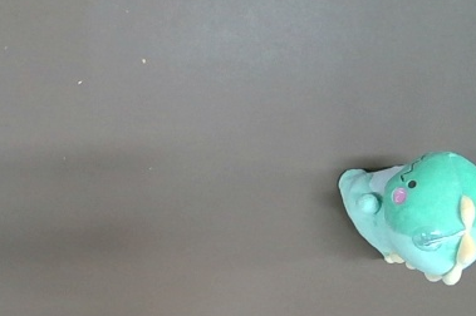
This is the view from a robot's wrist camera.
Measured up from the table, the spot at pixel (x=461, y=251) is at 18.1cm.
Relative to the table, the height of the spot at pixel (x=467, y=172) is 16.5cm.
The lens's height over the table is 61.4cm.
